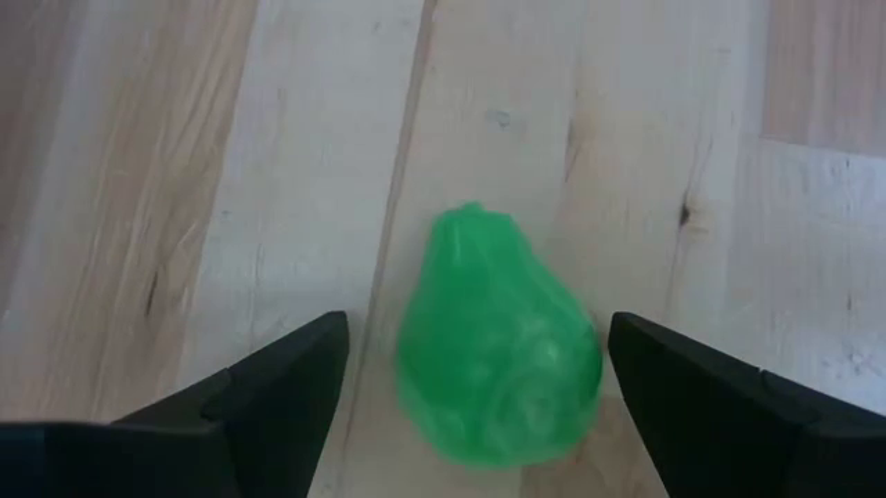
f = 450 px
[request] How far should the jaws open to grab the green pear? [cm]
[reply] 4.7 cm
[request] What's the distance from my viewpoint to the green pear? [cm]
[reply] 9.3 cm
